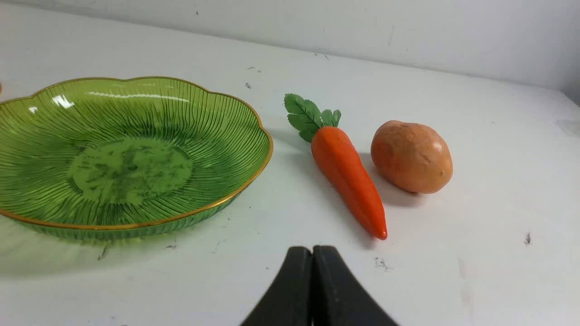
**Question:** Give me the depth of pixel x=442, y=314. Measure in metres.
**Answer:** 0.297 m or so.

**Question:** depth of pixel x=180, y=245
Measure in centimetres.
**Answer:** Maybe 31.7 cm.

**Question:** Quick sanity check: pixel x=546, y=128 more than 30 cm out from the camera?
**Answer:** Yes.

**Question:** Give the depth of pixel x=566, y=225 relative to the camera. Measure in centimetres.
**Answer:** 40.8 cm, roughly.

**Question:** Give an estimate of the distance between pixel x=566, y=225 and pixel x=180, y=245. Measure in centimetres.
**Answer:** My estimate is 36.7 cm.

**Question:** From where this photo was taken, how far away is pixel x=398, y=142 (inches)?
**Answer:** Estimated at 15.3 in.

